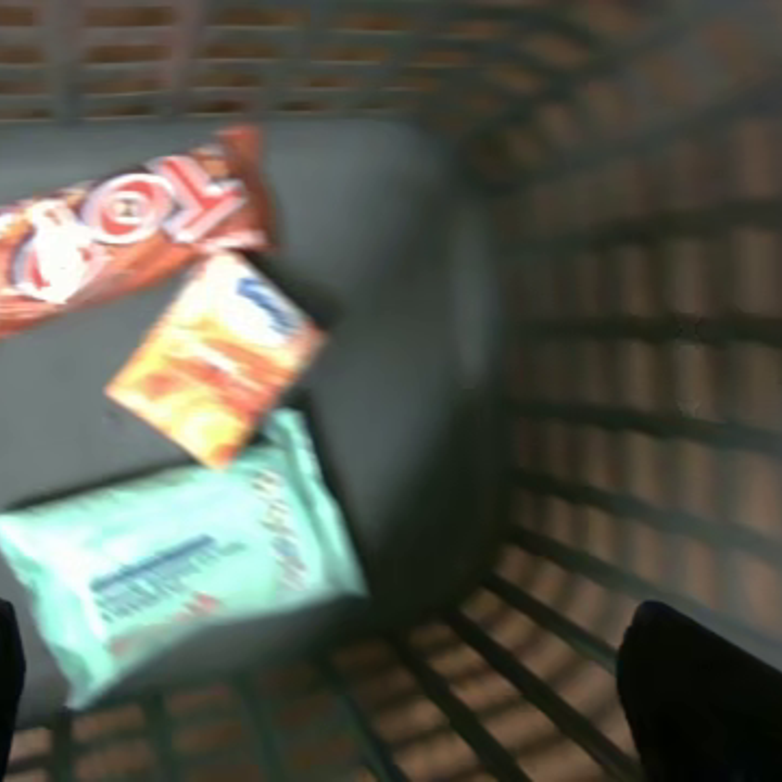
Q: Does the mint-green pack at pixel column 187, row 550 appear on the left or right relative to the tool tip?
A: I'd say left.
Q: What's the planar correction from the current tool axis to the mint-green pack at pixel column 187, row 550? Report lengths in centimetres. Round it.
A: Move the gripper 5cm to the left and 11cm down.
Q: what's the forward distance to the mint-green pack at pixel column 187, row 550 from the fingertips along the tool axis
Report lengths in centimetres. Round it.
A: About 16cm.
